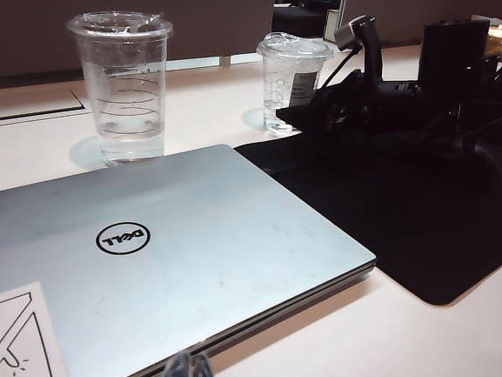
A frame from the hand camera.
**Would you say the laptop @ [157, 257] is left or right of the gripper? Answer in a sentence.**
From the hand's current position, the laptop @ [157, 257] is to the left.

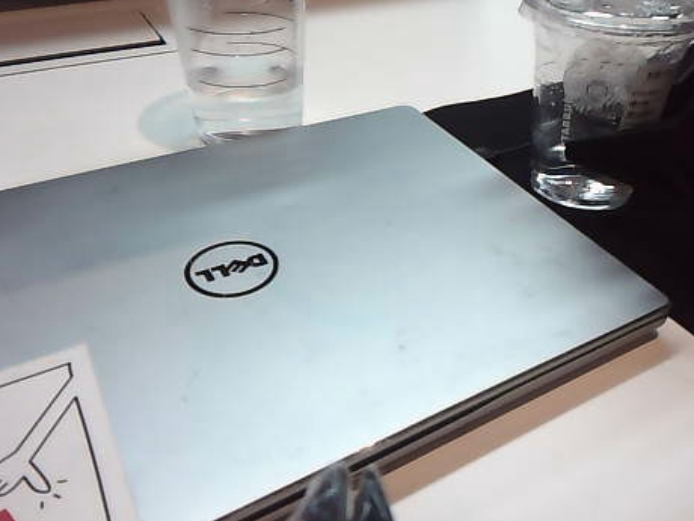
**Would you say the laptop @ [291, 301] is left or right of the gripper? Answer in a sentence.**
From the hand's current position, the laptop @ [291, 301] is to the left.

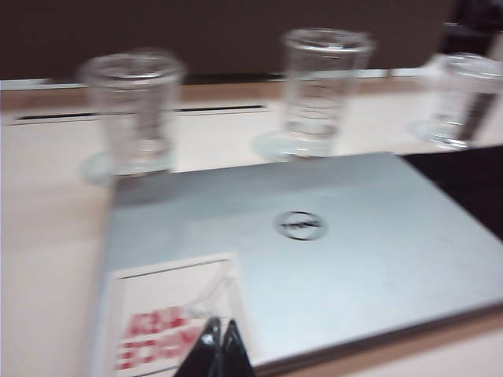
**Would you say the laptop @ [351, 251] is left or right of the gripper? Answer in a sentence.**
From the hand's current position, the laptop @ [351, 251] is to the right.

